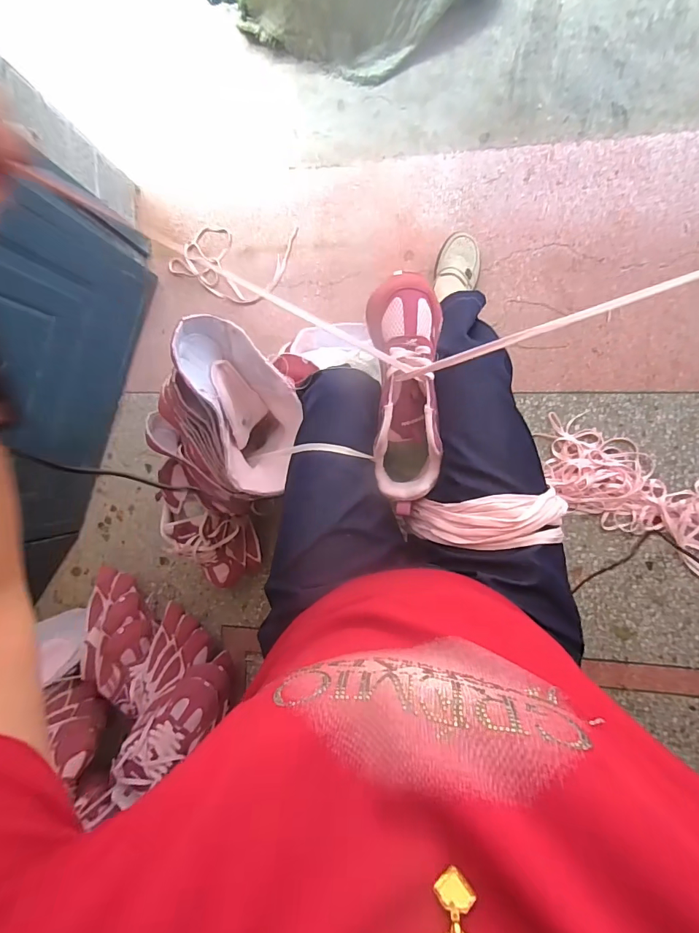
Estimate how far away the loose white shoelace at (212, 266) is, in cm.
102.1
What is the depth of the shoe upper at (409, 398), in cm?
50.6
